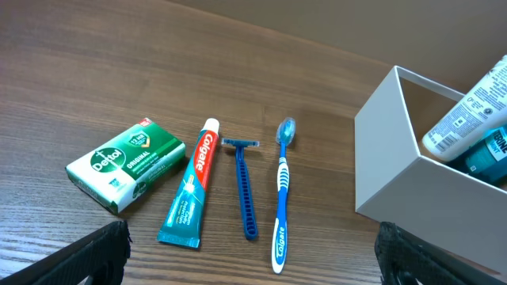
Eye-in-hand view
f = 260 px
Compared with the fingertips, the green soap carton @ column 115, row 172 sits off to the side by 11.6 cm left.
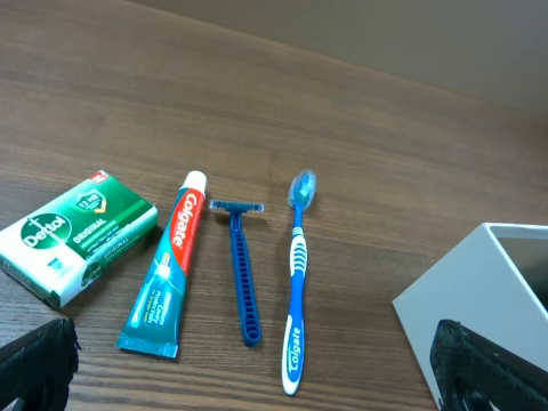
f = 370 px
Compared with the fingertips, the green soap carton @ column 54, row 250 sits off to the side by 11.7 cm left.
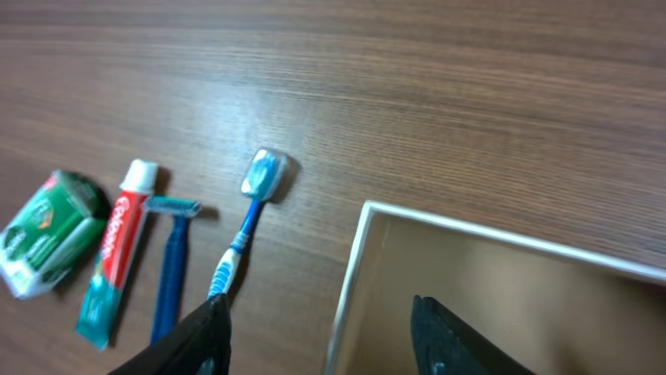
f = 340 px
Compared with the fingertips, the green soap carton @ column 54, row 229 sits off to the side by 20.4 cm left.
